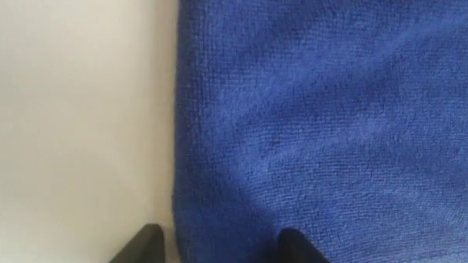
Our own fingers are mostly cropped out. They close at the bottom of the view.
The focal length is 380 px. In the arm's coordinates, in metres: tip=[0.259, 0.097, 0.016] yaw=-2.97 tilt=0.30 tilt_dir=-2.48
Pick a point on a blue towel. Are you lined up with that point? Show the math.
Blue towel: at (322, 96)
Where the gripper would land: (219, 256)
Gap right in the picture ≈ 0.036 m
Gap up in the picture ≈ 0.051 m
Picture right, in the arm's axes = (cos(yaw), sin(yaw)) = (cos(-2.97), sin(-2.97)) = (-0.985, -0.171)
Picture up, in the arm's axes = (-sin(yaw), cos(yaw)) = (0.171, -0.985)
Move = gap right × picture right + gap up × picture up = 0.036 × (-0.985, -0.171) + 0.051 × (0.171, -0.985) = (-0.027, -0.056) m
Goal = tip + move = (0.259, 0.097) + (-0.027, -0.056) = (0.232, 0.041) m
Length of the move = √((-0.027)² + (-0.056)²) = 0.062 m
Lined up (within 0.02 m)? 0.062 ≥ 0.02, so no
